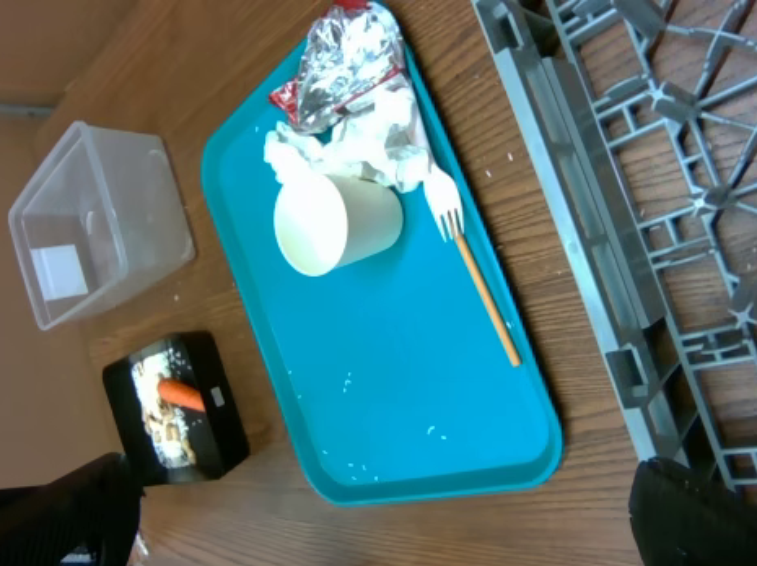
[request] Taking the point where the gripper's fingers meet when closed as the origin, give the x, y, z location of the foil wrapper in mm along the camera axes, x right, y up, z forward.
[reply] (-23, 224, 303)
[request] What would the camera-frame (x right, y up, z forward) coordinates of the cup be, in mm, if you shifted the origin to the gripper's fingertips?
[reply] (-34, 90, 275)
